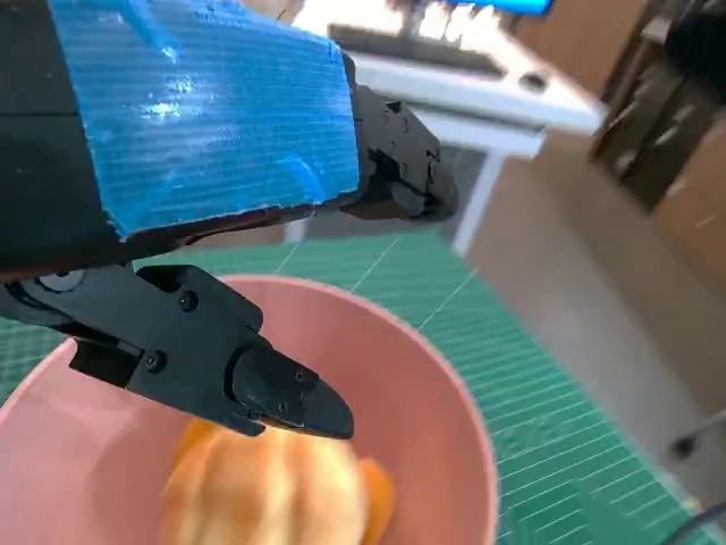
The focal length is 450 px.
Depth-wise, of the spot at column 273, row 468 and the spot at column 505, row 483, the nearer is the spot at column 273, row 468.
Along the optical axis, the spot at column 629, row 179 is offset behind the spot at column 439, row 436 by 2265 millimeters.
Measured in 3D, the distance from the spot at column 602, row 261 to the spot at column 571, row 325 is 561 millimeters.
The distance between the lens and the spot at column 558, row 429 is 323 millimeters.
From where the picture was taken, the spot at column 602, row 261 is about 1978 millimeters away.
